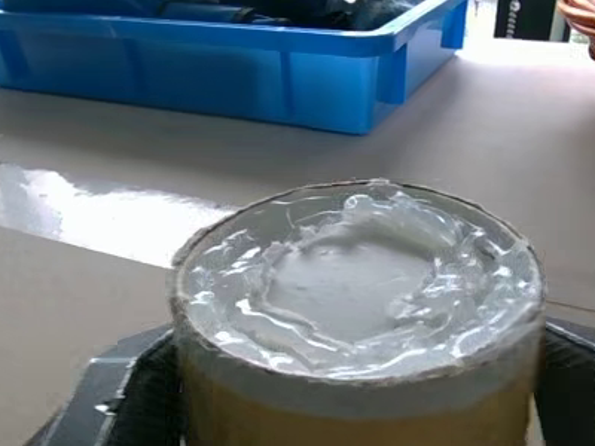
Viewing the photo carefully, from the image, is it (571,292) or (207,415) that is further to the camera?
(571,292)

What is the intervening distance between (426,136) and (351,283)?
10.41 inches

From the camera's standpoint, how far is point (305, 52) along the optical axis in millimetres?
337

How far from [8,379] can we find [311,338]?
5.86 inches

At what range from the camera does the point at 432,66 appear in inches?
16.79

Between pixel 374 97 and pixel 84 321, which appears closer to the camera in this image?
pixel 84 321

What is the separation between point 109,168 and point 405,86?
184 millimetres

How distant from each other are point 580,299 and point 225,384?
0.166 meters

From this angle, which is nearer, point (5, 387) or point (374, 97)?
point (5, 387)

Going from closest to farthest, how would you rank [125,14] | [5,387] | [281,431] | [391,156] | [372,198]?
[281,431] < [372,198] < [5,387] < [391,156] < [125,14]

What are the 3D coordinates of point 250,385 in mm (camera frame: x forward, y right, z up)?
(68, -6, -19)

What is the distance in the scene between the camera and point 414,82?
39.5cm

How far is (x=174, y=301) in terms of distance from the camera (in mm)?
81

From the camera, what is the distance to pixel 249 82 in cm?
36.9

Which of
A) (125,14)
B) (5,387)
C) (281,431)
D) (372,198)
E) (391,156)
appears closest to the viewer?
(281,431)

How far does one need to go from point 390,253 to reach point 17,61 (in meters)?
0.451

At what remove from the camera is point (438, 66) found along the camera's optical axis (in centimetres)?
44.2

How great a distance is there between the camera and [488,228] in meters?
0.093

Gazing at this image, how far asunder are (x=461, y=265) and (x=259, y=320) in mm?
32

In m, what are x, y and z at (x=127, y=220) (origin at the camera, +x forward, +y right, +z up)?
(0.271, -0.079, 0.001)

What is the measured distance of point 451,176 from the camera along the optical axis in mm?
287

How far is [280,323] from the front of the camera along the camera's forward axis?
0.249 ft

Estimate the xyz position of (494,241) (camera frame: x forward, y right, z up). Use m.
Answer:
(0.090, 0.030, -0.003)
